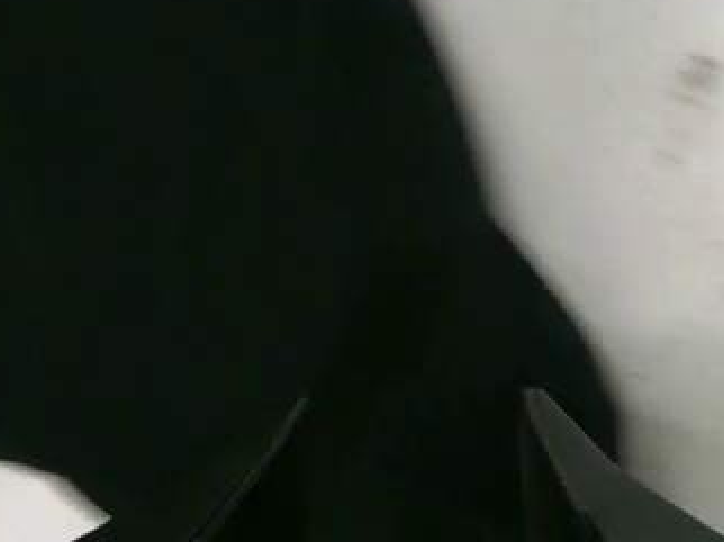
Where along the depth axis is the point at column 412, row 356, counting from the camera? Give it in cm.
I'd say 22.2 cm.

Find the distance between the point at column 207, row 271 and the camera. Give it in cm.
It's 25.9 cm away.

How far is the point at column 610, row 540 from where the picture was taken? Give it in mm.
Around 83 mm.

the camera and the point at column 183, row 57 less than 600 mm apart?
yes

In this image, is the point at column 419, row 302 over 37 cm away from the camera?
no

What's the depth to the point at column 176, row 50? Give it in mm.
The point at column 176, row 50 sits about 261 mm away.

